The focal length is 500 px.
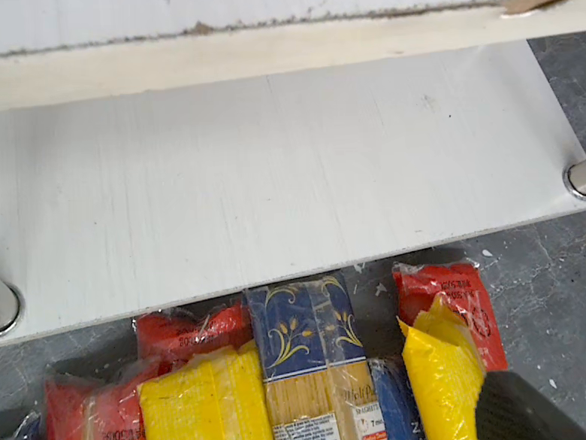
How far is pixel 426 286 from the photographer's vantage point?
0.431m

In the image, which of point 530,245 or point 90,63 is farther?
point 530,245

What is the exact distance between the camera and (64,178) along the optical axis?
0.343 m

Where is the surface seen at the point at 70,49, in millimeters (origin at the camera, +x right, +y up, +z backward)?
(-36, 25, -74)

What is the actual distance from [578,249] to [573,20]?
0.457 meters

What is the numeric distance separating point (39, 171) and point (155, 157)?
82 mm

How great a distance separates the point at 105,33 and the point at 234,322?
1.050 feet

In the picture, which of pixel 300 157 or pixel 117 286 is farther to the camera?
pixel 300 157

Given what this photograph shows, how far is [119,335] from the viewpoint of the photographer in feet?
1.281

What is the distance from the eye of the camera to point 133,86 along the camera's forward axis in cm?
8.6

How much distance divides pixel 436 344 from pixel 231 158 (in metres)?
0.182

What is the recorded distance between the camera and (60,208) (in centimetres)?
33.8

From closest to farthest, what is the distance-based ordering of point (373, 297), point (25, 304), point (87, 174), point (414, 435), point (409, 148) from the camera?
1. point (25, 304)
2. point (87, 174)
3. point (414, 435)
4. point (409, 148)
5. point (373, 297)

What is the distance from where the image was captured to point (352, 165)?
0.408 metres

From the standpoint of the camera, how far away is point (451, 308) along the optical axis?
1.409 feet

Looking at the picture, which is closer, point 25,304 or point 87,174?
point 25,304

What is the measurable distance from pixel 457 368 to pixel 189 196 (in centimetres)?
20.5

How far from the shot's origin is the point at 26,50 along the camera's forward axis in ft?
0.236

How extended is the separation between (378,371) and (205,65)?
1.063 ft

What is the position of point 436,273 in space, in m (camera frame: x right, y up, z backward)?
(0.112, -0.036, -0.438)

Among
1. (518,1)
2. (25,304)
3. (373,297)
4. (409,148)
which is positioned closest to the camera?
(518,1)

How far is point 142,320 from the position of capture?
381 mm

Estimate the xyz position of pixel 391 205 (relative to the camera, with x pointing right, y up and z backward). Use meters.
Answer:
(0.074, 0.014, -0.408)
